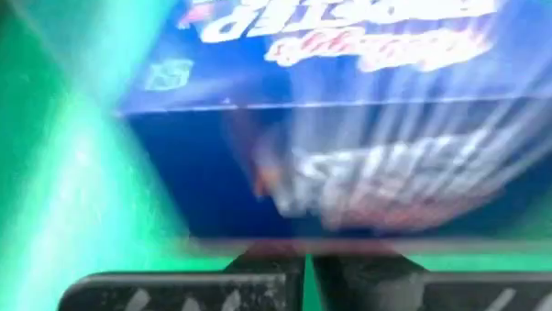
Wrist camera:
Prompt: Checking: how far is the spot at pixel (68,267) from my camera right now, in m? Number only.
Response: 0.111

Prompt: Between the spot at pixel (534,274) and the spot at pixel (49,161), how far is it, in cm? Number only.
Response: 15.9

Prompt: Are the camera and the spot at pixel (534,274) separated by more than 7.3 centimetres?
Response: no

